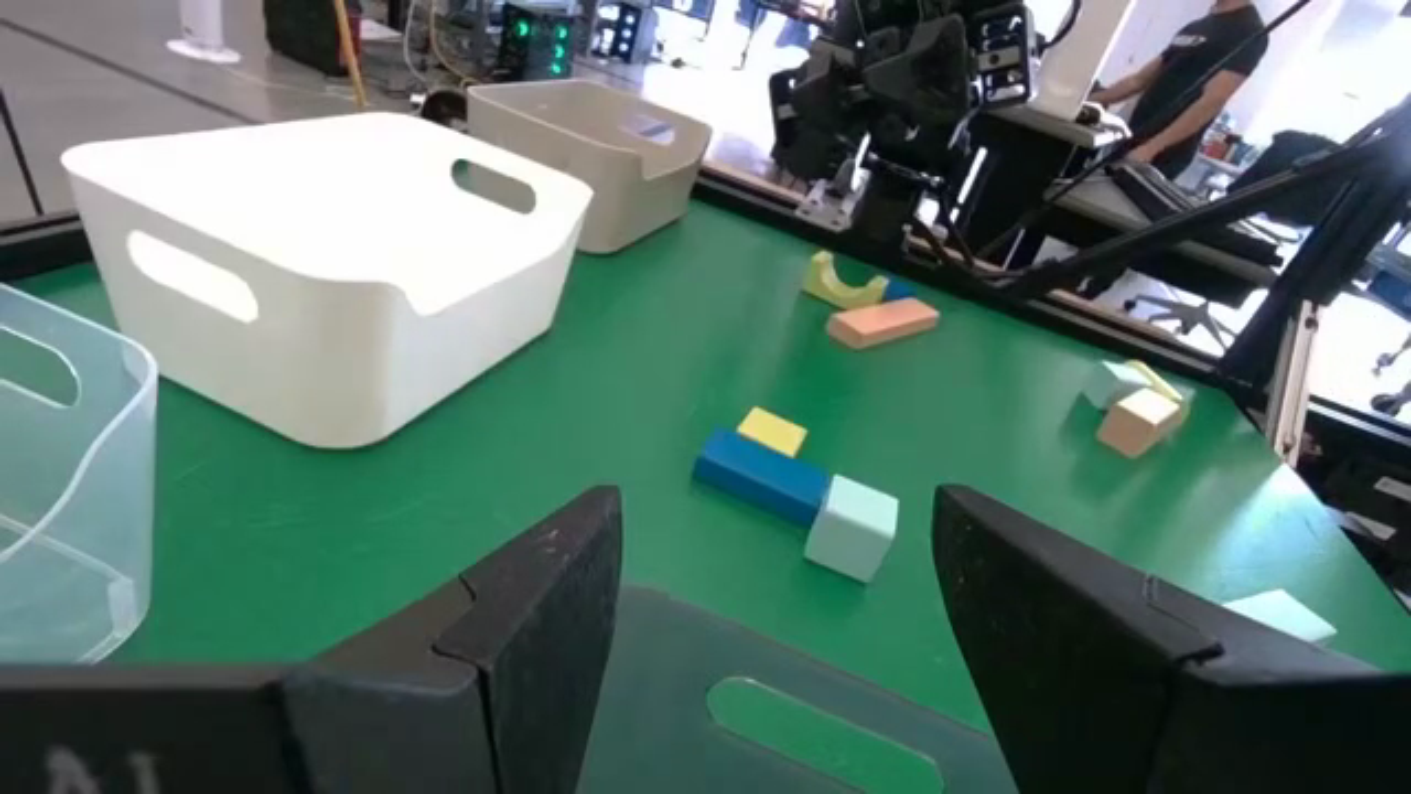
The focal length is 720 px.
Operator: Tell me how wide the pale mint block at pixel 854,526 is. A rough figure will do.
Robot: 3 cm
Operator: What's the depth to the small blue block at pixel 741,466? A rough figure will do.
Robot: 33 cm
